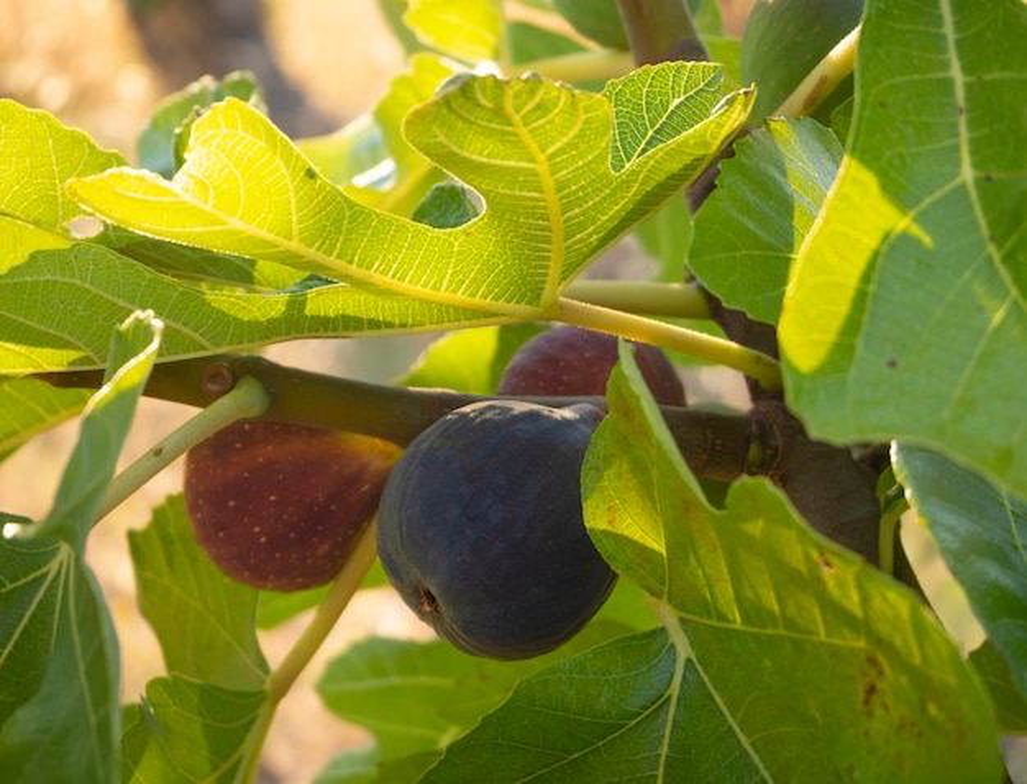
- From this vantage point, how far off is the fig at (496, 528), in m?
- Depth: 0.394 m.
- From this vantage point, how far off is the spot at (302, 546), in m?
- Depth: 0.455 m.
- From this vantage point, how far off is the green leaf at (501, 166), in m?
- Depth: 0.369 m.
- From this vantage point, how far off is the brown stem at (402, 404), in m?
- Depth: 0.422 m.
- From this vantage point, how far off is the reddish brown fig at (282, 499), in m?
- Depth: 0.452 m.
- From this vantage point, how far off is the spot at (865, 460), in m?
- Depth: 0.442 m.
